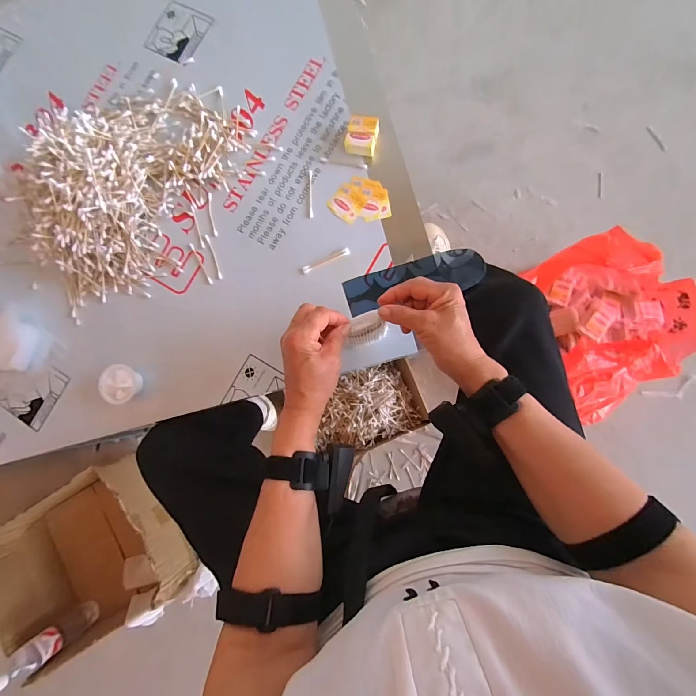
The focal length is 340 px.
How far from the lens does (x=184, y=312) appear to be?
508 millimetres

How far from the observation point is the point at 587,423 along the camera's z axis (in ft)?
2.51

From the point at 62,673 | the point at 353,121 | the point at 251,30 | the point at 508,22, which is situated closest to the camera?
the point at 353,121

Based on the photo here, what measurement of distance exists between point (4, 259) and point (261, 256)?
42.7 cm

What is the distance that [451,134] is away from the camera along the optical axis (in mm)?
933

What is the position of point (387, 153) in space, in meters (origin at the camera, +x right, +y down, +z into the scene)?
(0.058, -0.281, 0.488)

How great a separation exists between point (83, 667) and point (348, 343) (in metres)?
1.06

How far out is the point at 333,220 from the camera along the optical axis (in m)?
0.49

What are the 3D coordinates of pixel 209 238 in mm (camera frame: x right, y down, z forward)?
(-208, -164, 505)

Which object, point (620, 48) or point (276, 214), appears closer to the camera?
point (276, 214)

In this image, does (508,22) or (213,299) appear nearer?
(213,299)

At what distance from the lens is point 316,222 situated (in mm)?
493

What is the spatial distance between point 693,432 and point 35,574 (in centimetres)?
170.5

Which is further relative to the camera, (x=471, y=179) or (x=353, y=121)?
(x=471, y=179)

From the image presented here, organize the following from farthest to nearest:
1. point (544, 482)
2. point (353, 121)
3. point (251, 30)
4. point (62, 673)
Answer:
point (62, 673)
point (251, 30)
point (353, 121)
point (544, 482)

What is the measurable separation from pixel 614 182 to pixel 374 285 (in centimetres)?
87.3

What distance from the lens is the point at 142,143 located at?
0.50 meters

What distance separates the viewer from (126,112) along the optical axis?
529 millimetres

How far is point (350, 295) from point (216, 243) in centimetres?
21.8

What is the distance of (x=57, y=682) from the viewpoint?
2.568 ft

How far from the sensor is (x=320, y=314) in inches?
13.99

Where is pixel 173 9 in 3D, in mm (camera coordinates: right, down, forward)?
(-286, -555, 553)

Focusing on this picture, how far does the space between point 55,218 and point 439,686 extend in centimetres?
62.9
